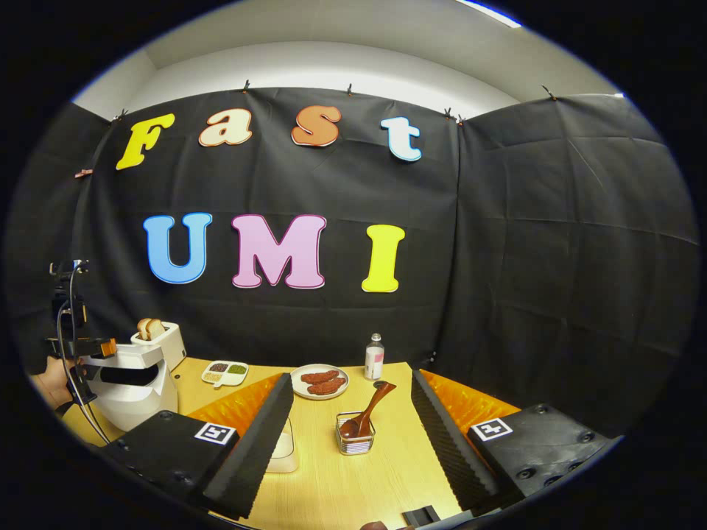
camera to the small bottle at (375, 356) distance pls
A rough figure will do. 694 mm
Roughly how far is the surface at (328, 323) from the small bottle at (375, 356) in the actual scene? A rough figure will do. 279 mm
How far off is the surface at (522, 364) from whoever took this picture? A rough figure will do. 636 mm
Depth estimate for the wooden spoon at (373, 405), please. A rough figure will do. 420 mm
